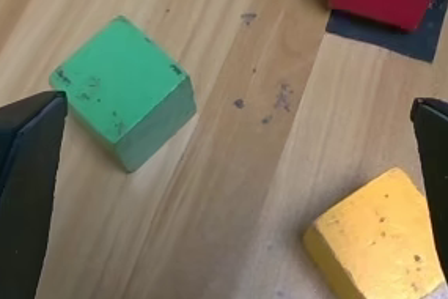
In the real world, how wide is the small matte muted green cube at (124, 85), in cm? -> roughly 5.3 centimeters
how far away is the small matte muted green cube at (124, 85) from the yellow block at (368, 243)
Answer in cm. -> roughly 10.4 centimeters
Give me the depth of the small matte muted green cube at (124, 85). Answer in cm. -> roughly 23.4 centimeters
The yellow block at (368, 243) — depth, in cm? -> roughly 20.7 centimeters
